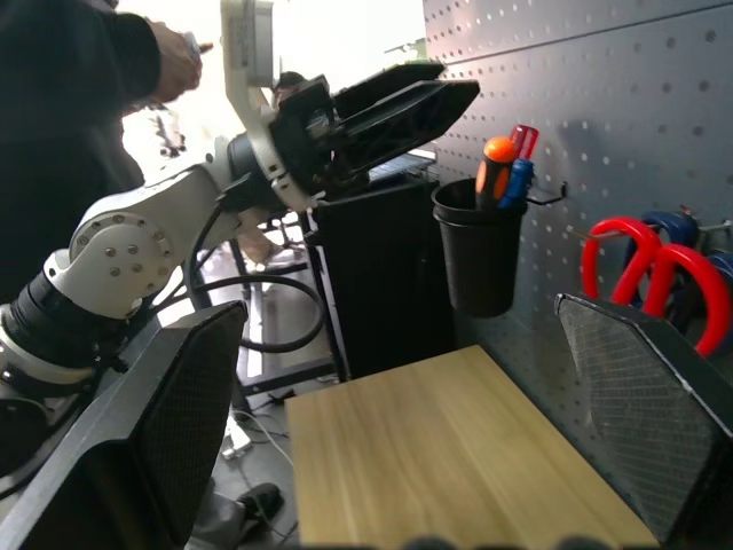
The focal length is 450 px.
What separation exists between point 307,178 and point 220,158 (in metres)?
0.053

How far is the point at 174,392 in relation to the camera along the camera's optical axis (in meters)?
0.069

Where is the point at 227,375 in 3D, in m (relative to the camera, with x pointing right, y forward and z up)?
(-0.027, 0.091, -0.020)

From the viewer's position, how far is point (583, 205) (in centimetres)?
36.3

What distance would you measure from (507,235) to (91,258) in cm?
31.0

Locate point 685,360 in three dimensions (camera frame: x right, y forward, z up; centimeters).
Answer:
(5.0, 6.9, -1.3)

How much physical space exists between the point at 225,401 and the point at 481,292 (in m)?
0.362

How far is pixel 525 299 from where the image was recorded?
511 mm

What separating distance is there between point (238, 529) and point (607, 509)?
3.206 ft

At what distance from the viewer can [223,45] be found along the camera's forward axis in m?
0.218

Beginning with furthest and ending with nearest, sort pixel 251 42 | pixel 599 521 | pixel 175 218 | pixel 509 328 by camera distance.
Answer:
pixel 509 328, pixel 599 521, pixel 175 218, pixel 251 42

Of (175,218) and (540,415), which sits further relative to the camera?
(540,415)

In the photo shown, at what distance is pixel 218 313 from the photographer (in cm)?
9.1

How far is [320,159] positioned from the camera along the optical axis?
0.815 feet

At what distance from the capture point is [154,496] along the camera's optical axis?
0.065 meters

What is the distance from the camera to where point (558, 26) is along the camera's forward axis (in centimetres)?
34.3

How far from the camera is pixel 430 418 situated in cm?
54.4

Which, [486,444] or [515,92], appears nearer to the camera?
[515,92]

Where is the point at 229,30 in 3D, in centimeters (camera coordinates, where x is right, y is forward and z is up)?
(-6.3, 21.3, 11.7)

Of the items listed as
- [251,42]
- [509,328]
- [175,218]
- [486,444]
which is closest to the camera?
[251,42]

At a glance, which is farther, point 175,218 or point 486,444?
point 486,444

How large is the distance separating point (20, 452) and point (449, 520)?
0.344 metres

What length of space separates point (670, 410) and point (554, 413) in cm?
48.3
